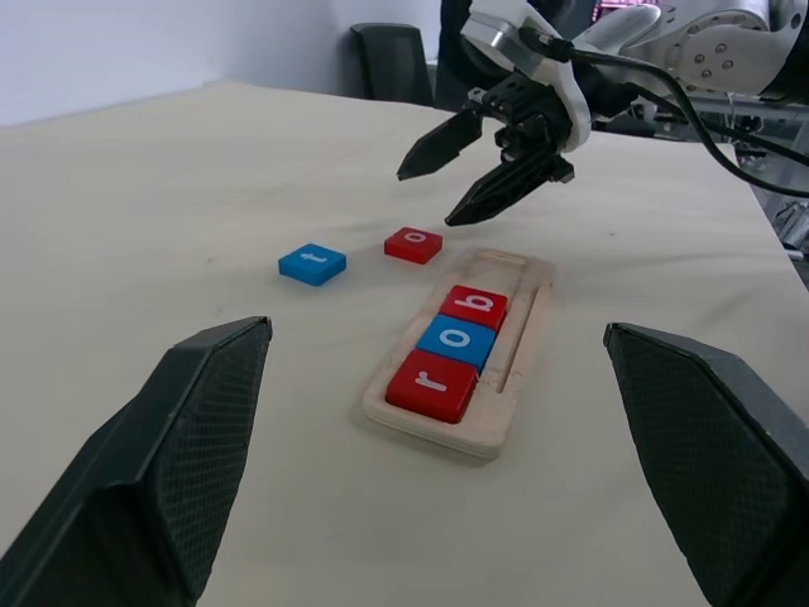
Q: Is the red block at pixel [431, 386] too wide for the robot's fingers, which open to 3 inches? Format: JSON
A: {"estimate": false}
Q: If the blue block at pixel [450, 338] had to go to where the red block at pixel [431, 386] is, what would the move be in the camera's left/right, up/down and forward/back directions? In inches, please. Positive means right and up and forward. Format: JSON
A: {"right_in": -0.4, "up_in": -0.7, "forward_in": -1.2}
